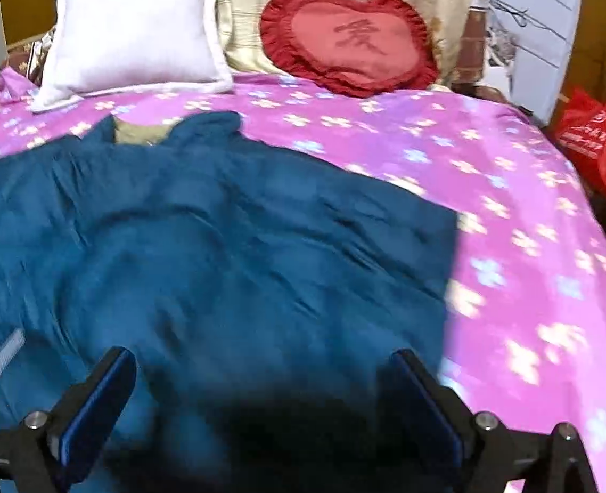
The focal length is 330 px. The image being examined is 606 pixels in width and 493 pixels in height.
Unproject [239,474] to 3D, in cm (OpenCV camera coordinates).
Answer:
(-2.4, 9.7, 11.3)

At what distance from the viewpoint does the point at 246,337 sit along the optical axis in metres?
0.14

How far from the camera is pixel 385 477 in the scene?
0.12 metres

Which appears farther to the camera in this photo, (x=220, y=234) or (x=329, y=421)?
(x=220, y=234)

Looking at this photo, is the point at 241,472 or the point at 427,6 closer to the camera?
the point at 241,472

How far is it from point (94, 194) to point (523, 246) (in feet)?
1.39

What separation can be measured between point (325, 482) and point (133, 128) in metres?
0.42

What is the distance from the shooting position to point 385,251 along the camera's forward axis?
18.4 centimetres

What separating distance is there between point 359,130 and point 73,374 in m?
0.46

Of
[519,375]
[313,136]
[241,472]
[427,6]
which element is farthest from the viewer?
[427,6]

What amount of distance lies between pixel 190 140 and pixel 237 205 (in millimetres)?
141

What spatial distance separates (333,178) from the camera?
214mm

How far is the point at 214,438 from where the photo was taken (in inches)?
4.67

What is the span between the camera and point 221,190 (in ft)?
0.66

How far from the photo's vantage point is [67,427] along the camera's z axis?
0.183 feet

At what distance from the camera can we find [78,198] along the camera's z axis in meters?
0.18

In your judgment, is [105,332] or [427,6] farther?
[427,6]

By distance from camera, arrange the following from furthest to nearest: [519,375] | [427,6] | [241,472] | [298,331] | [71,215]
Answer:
[427,6], [519,375], [71,215], [298,331], [241,472]

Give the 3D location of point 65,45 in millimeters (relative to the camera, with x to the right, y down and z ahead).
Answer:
(-490, -452, 465)

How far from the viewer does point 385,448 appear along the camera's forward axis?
125 millimetres

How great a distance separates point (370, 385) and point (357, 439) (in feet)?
0.08

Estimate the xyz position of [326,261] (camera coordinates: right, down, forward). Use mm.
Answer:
(13, 8, 180)

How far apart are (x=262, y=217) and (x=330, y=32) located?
696 millimetres
